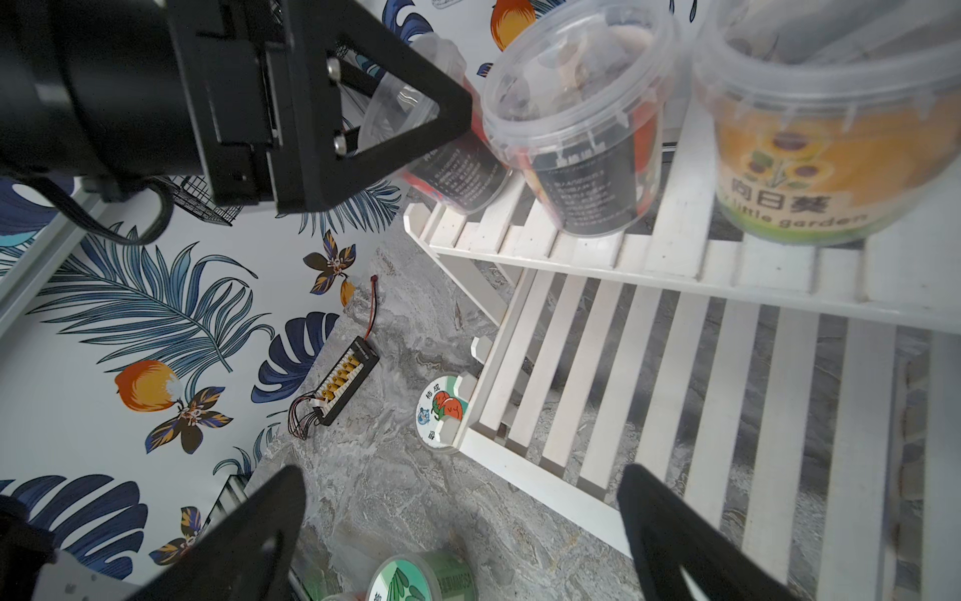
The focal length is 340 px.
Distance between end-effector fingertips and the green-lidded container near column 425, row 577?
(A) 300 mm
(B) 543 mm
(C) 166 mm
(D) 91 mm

(A) 300 mm

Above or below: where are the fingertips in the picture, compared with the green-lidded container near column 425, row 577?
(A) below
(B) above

(B) above

